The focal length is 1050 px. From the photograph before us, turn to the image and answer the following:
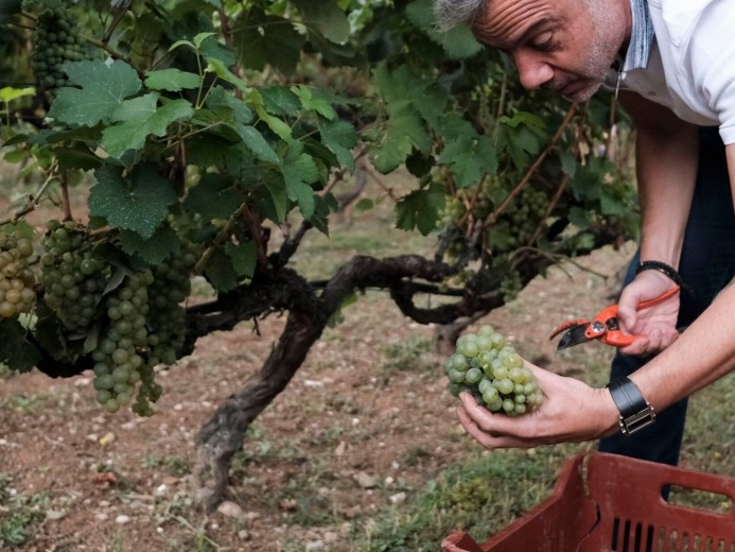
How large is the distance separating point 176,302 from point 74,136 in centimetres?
57

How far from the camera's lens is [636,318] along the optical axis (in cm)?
213

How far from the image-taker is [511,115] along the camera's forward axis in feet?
9.75

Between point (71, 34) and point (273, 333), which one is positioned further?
point (273, 333)

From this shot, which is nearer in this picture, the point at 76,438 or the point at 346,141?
the point at 346,141

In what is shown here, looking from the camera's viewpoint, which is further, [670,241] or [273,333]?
[273,333]

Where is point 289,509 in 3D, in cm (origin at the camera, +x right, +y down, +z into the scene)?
(-22, 65, 294)

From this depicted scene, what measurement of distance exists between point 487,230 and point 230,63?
4.28ft

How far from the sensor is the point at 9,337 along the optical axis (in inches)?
81.6

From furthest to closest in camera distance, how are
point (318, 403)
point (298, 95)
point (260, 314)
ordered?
point (318, 403), point (260, 314), point (298, 95)

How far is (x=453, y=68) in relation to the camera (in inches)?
116

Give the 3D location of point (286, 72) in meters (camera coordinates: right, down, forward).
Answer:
(-0.20, -0.49, 2.58)

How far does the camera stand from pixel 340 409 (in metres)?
3.72

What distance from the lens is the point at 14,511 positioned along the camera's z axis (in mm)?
2816

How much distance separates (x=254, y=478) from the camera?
3.10 metres

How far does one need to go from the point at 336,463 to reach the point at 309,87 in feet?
4.68

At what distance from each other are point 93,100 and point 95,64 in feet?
0.32

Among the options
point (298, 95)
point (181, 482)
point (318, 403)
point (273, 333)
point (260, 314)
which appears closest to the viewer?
point (298, 95)

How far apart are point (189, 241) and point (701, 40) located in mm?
1192

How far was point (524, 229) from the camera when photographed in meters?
3.12

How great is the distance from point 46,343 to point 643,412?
3.95ft

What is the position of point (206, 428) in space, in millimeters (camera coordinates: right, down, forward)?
(-450, 426, 2971)

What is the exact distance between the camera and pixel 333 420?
3.62m
